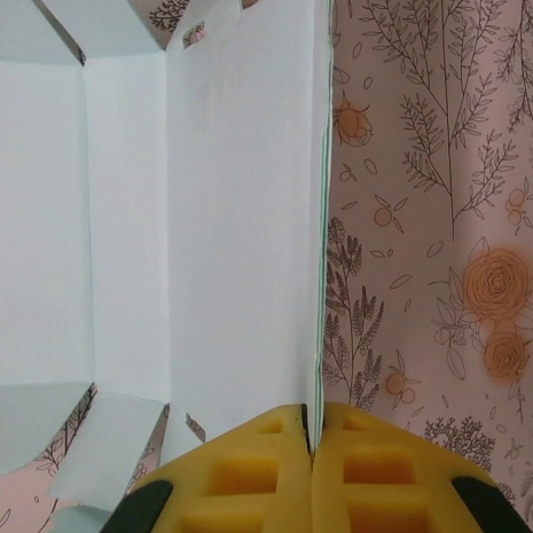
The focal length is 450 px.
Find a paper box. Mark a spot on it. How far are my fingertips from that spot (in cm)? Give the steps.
Where the fingertips would meet: at (310, 428), depth: about 9.3 cm
Paper box: at (132, 195), depth: about 19.2 cm
Forward = object depth - fingertip depth = 19.2 - 9.3 = 9.9 cm
Right of the fingertips: about -7.6 cm
Down from the fingertips: about -6.2 cm
Distance = sqrt(forward^2 + right^2 + down^2) = sqrt(9.9^2 + (-7.6)^2 + (-6.2)^2) = 13.9 cm
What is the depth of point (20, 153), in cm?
18.5
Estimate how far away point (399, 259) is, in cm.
23.1
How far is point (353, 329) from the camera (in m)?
0.231
